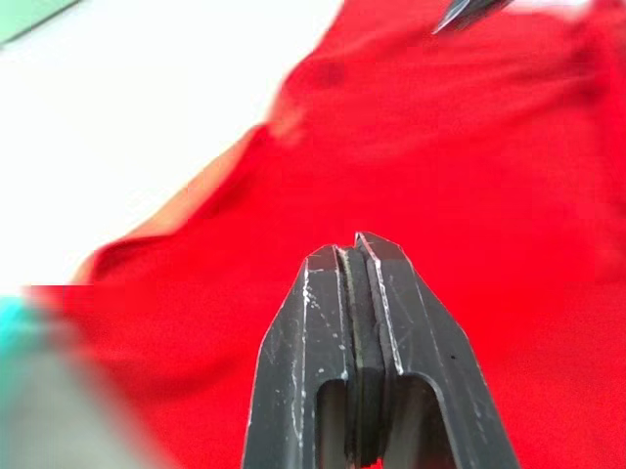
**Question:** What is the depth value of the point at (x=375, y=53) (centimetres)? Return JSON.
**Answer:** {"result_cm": 27.2}

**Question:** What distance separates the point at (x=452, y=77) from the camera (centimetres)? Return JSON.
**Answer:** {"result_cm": 25.0}

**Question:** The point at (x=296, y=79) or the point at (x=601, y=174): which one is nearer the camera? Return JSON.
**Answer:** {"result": "point at (x=601, y=174)"}

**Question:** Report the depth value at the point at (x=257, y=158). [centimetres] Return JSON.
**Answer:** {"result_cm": 21.4}

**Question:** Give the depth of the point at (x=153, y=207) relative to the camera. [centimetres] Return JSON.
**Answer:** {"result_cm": 20.5}

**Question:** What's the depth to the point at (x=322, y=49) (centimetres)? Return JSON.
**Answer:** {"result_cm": 29.1}

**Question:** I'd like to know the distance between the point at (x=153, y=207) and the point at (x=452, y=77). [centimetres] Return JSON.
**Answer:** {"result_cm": 20.3}

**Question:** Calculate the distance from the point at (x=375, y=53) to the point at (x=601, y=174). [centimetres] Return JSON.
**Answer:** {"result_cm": 16.2}

